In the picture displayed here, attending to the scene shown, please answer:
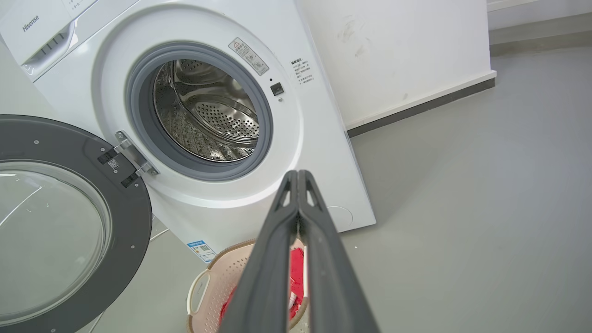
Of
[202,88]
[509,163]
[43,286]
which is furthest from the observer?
[202,88]

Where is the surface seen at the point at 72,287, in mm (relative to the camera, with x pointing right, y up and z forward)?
(-480, -274, 467)

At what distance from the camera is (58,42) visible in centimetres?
43.9

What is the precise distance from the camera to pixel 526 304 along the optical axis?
401 millimetres

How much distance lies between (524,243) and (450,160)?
0.344 m

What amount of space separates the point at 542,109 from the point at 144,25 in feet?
3.968

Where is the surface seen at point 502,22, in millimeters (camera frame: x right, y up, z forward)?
(1133, 760, 1185)

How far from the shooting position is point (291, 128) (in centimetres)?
52.1

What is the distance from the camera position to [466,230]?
1.850 feet

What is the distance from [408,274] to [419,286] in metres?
0.037

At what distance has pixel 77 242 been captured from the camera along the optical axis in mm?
470

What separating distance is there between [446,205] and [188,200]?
0.741 meters

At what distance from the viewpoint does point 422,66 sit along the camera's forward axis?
966mm

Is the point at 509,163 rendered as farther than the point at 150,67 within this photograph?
Yes

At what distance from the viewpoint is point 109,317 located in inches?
33.53

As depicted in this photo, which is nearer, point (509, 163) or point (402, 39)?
point (509, 163)

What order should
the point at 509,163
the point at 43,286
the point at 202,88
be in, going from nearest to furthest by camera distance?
the point at 43,286 < the point at 509,163 < the point at 202,88

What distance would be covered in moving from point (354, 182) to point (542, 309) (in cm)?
42.3

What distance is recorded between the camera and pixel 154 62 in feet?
1.524

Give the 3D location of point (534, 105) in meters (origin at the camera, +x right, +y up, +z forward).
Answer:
(0.882, 0.208, 0.798)

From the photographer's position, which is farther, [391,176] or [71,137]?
[391,176]

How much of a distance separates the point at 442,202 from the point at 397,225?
5.79 inches

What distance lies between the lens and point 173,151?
0.623m
